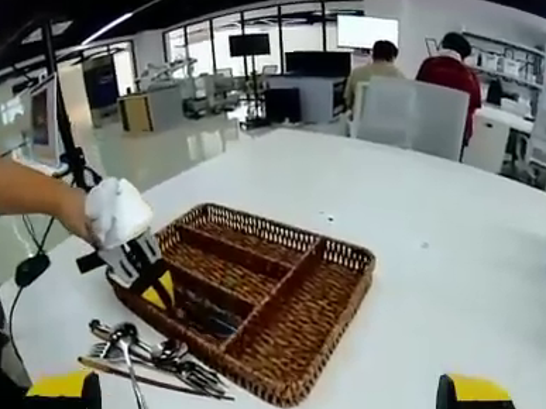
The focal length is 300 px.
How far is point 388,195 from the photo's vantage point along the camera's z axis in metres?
0.71

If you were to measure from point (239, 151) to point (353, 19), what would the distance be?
2.41 metres

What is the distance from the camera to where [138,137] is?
15.928ft

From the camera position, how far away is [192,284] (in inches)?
16.53

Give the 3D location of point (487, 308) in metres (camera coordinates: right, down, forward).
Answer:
(0.344, 0.150, 0.362)

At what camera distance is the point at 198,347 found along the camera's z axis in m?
0.31

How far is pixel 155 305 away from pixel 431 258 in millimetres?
468

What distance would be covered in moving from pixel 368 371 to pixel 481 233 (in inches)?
17.61

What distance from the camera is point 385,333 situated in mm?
351

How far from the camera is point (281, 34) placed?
5288 millimetres

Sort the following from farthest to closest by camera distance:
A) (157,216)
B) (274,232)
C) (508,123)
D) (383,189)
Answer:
(508,123)
(383,189)
(157,216)
(274,232)

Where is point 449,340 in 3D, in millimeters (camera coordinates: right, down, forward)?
(244, 176, 324)

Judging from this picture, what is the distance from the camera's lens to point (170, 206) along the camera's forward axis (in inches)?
28.03

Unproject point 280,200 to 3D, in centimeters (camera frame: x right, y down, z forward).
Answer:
(1.7, -0.9, 70.4)

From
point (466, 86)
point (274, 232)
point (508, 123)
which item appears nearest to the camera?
point (274, 232)

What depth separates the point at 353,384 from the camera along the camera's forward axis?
28.9 cm

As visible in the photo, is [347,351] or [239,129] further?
[239,129]

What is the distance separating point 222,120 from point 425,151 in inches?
180.70

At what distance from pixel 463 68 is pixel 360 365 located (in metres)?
2.17

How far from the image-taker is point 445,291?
407 millimetres

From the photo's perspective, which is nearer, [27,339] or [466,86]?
[27,339]

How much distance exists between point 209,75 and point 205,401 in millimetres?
6007
